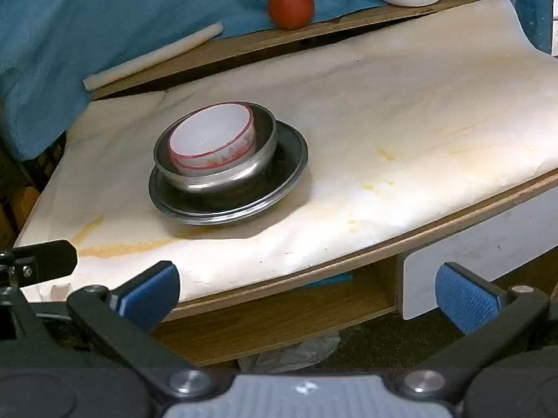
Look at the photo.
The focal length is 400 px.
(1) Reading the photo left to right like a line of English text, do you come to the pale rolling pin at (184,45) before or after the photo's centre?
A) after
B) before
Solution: B)
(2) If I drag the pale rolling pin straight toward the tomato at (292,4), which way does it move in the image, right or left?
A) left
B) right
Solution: B)
